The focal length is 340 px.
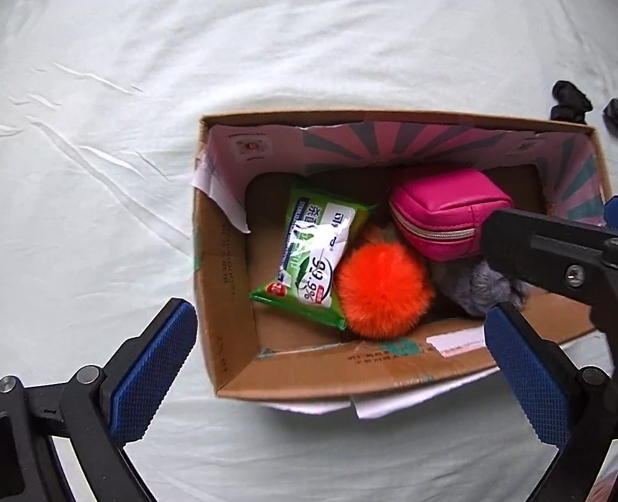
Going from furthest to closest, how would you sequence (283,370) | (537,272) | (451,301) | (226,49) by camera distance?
(226,49) → (451,301) → (283,370) → (537,272)

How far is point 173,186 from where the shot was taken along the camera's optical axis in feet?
0.963

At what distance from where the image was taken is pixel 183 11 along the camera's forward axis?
300 mm

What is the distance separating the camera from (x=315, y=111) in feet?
0.655

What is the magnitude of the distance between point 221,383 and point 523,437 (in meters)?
0.318

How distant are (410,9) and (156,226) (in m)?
0.353

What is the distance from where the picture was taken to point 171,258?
291 millimetres

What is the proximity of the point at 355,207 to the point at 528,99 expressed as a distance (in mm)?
251

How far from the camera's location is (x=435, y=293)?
25.3cm

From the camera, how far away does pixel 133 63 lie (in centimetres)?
29.7

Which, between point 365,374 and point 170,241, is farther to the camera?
point 170,241

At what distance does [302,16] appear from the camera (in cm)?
30.2

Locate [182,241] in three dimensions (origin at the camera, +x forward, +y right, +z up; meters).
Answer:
(0.292, -0.112, 0.007)

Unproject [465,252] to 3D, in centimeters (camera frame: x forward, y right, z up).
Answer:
(21.2, 10.4, -0.3)

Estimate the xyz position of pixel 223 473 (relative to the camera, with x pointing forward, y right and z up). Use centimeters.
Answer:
(28.0, -8.8, -22.2)

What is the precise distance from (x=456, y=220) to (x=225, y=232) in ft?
0.511

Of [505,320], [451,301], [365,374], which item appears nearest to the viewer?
[505,320]

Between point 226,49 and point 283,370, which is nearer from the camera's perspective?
point 283,370

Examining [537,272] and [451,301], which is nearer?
[537,272]

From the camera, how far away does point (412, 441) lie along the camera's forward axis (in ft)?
0.927

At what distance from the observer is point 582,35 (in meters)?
0.301

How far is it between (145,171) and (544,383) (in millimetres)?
329

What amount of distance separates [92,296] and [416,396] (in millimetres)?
295
